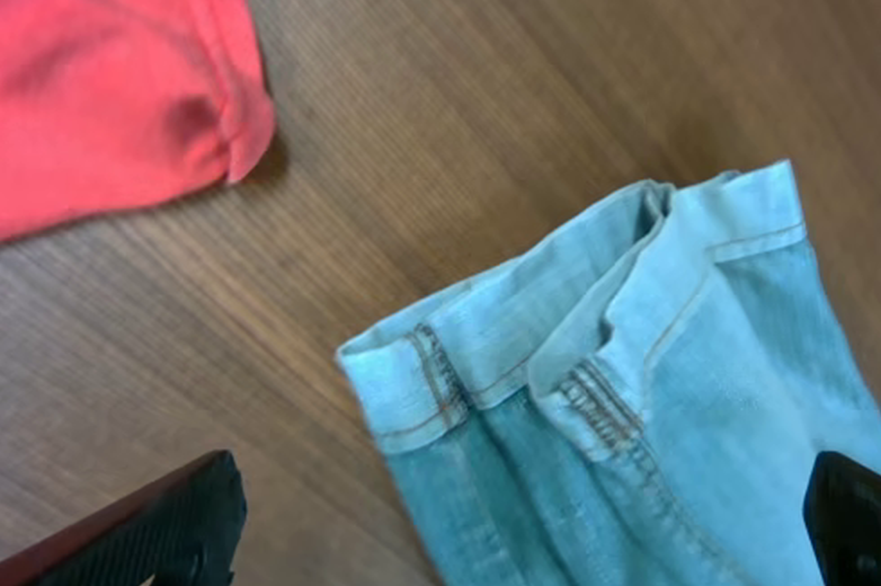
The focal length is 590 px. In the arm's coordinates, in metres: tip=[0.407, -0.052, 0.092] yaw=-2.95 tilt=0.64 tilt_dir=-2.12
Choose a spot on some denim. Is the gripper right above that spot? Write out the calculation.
Denim: at (610, 392)
Going straight down, the gripper lands at: (398, 390)
Error right in the picture ~ 0.058 m
Error up in the picture ~ -0.001 m
Picture right, in the arm's axes = (cos(yaw), sin(yaw)) = (cos(-2.95), sin(-2.95)) = (-0.982, -0.190)
Picture up, in the arm's axes = (-sin(yaw), cos(yaw)) = (0.190, -0.982)
Move = error right * picture right + error up * picture up = 0.058 * (-0.982, -0.190) + (-0.001) * (0.190, -0.982) = (-0.057, -0.010) m
New position = tip + move = (0.407, -0.052) + (-0.057, -0.010) = (0.350, -0.062) m
Length of the move = sqrt((-0.057)**2 + (-0.010)**2) = 0.058 m
Lined up (within 0.02 m)? 0.058 >= 0.02, so no
